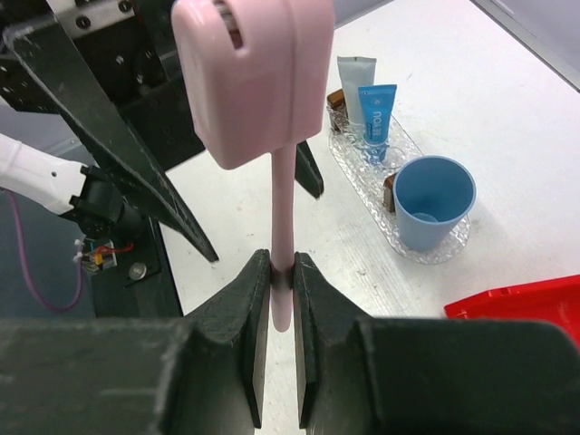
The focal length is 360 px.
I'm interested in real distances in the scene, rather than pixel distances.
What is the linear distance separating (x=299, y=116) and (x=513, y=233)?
1.613ft

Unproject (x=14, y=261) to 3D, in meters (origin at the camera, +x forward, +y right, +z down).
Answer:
(0.646, -0.500, 0.083)

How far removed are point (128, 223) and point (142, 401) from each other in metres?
0.593

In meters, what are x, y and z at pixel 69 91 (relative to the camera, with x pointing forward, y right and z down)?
(0.147, -0.091, -0.052)

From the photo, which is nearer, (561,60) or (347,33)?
(561,60)

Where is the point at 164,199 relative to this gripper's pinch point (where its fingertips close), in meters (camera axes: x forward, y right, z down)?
(0.014, -0.054, -0.026)

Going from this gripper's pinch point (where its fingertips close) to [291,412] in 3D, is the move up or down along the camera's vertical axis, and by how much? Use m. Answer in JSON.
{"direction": "down", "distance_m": 0.231}

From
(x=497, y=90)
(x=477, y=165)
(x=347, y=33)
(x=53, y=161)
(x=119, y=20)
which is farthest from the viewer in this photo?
(x=347, y=33)

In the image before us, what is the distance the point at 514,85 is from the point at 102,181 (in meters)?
0.658

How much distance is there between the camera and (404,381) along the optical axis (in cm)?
3.0

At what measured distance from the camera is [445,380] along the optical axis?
0.099 feet

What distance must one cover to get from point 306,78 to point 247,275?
61mm

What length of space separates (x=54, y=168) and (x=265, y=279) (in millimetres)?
460

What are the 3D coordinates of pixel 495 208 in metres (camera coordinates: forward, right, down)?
(0.503, 0.294, -0.010)

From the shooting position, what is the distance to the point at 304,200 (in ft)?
1.879

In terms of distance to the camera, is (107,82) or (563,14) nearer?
(107,82)

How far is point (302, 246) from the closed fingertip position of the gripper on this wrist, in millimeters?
394

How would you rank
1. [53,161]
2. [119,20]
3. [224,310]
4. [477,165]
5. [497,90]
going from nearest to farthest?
[224,310] < [119,20] < [53,161] < [477,165] < [497,90]

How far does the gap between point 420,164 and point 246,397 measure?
401mm

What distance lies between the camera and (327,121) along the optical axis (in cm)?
62.8

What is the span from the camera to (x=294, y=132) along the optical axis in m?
0.105

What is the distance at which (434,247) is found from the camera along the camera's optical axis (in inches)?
19.49

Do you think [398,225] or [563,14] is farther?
[563,14]

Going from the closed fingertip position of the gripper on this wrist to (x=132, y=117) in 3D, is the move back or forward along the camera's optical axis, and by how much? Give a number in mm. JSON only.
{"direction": "forward", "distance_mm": 39}

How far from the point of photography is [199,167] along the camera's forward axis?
646 mm

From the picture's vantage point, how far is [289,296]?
14.9 cm

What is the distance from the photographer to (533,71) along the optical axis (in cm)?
58.0
